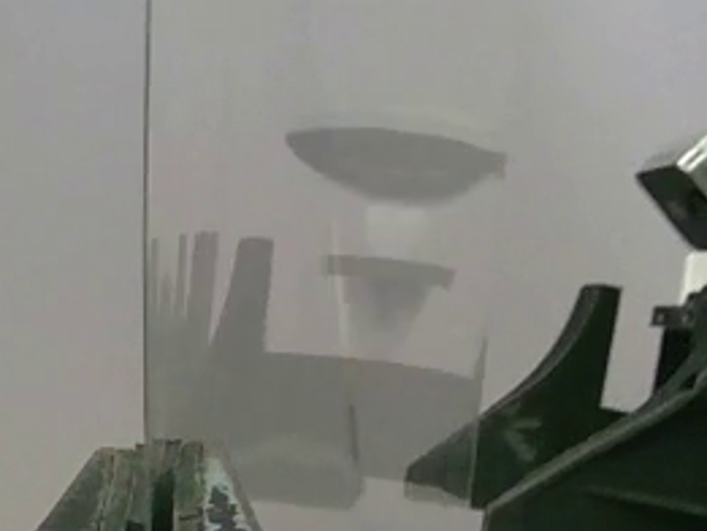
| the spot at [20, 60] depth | 29.0 in |
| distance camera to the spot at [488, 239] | 36.6 in |
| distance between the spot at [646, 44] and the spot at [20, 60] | 16.5 in |
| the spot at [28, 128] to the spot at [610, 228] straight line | 16.5 in |
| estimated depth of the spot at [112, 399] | 33.2 in |
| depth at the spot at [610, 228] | 34.2 in |
